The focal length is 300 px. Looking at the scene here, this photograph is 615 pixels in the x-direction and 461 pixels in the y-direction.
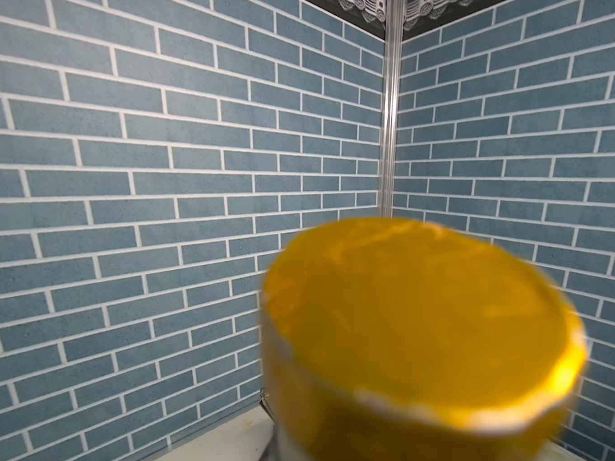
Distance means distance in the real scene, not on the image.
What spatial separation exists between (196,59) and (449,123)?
21.99 inches

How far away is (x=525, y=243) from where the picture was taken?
613mm

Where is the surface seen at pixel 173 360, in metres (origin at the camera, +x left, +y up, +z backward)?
(0.260, -0.243, -0.611)

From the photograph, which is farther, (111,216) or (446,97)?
(446,97)

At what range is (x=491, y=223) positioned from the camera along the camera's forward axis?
2.201 feet

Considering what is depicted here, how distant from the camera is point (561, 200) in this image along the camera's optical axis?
1.823ft

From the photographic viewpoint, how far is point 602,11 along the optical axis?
49.5cm

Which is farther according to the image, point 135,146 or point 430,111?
point 430,111

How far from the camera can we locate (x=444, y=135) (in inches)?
29.36

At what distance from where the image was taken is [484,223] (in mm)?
683

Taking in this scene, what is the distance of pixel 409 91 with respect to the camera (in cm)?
81.3

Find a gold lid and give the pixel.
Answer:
[418,346]

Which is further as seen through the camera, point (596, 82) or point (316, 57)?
point (316, 57)

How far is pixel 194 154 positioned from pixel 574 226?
28.95 inches

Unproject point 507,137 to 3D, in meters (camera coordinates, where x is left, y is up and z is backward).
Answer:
(-0.434, 0.187, -0.629)

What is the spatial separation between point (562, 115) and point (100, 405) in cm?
97.4

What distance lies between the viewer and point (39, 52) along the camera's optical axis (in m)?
0.471

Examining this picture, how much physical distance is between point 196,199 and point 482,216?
628 mm
